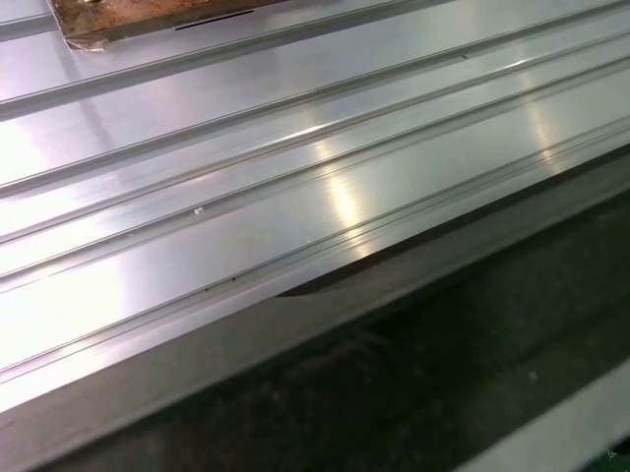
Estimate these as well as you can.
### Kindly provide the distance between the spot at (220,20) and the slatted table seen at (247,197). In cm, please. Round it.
approx. 10 centimeters

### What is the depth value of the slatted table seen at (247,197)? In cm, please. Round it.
approx. 20 centimeters

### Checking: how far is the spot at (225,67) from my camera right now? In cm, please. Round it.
approx. 21 centimeters

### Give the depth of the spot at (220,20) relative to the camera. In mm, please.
approx. 213 millimeters

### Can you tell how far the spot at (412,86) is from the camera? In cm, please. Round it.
approx. 23 centimeters

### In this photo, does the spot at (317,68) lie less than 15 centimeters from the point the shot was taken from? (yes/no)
no

